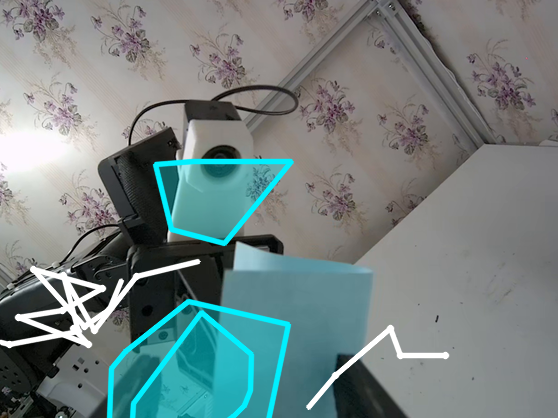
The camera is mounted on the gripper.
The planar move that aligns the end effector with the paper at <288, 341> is 13 millimeters right and 16 millimeters up.
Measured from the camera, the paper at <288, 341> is 86 millimeters away.
